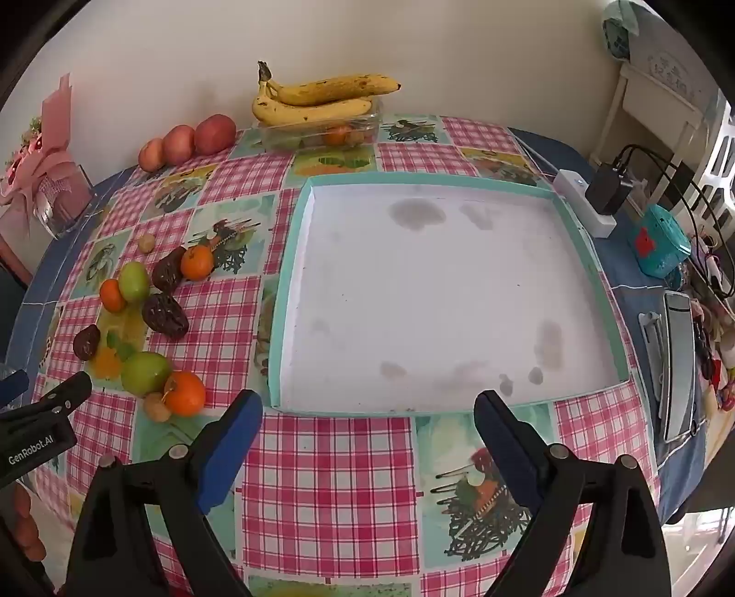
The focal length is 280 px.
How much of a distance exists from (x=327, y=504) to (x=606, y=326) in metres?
0.283

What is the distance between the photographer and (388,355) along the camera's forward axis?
210 mm

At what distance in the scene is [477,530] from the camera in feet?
0.473

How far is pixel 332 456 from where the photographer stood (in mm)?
177

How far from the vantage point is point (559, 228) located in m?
0.262

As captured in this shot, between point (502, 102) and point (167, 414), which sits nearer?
point (167, 414)

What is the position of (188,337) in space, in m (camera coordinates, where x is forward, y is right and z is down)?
(0.222, -0.163, 0.020)

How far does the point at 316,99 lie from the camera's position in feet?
1.039

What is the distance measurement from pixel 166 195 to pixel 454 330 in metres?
0.445

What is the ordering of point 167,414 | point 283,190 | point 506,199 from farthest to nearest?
point 283,190 > point 506,199 > point 167,414

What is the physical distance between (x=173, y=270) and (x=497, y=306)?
31.0cm

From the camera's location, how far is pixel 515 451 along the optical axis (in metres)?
0.069

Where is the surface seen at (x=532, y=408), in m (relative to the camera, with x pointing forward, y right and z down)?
(0.187, 0.131, 0.074)

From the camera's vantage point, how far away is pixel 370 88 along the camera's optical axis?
0.306 metres

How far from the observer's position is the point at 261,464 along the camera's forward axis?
0.173 m

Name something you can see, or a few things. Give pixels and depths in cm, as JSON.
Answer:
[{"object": "small brown fruit", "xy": [157, 408], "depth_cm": 17.2}]

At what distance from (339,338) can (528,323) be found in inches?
6.38

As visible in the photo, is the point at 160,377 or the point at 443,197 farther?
the point at 443,197
